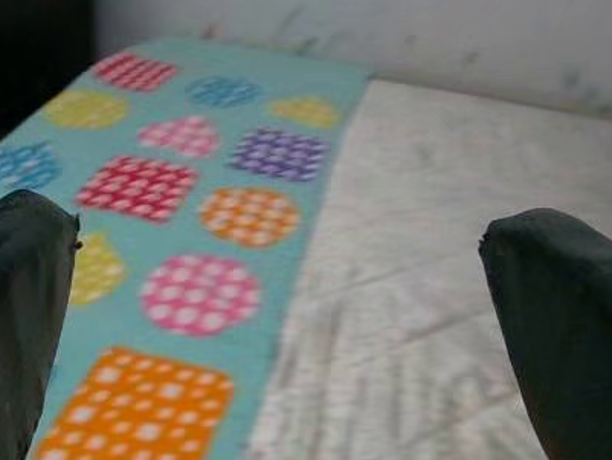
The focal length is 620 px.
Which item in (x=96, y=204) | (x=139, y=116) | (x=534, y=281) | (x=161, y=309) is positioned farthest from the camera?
(x=139, y=116)

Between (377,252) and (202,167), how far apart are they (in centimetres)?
27.7

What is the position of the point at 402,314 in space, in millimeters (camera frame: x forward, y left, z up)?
(679, -100, -88)

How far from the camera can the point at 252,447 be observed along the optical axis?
1.707 feet

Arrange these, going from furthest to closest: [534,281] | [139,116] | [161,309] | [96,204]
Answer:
[139,116], [96,204], [161,309], [534,281]

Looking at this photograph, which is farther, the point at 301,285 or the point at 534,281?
the point at 301,285

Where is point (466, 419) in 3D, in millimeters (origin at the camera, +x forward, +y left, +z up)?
(577, -140, -167)

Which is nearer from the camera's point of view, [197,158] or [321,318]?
[321,318]

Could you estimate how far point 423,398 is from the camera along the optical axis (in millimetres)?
589

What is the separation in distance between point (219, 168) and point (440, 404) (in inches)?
17.38

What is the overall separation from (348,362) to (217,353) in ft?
0.415

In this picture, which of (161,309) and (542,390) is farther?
(161,309)

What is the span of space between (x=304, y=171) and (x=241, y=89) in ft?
0.905

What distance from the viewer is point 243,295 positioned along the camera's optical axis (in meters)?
0.667

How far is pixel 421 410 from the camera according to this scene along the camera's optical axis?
577 mm

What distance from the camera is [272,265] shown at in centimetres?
71.4

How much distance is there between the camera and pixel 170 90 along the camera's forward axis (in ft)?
3.405

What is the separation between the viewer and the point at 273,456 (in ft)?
1.692

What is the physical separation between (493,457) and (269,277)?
0.921ft

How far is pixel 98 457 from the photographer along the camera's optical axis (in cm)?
48.8

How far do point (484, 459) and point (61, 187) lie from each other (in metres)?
0.575

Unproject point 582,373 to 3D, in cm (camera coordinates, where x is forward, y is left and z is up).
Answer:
(8.2, -3.4, -1.8)

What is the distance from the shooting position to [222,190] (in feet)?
2.705
